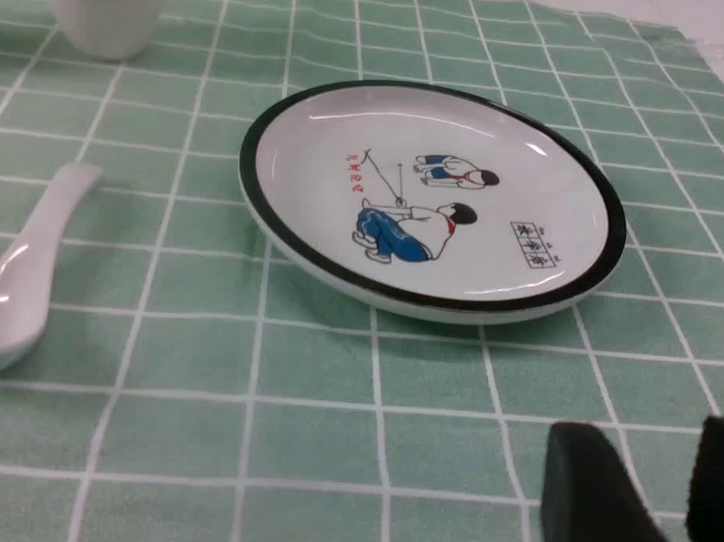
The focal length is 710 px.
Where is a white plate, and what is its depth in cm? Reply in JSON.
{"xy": [314, 147], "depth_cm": 38.2}
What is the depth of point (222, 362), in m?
0.279
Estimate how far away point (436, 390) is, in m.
0.288
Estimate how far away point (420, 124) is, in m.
0.421
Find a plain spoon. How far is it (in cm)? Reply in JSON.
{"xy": [5, 290], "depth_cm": 28.0}
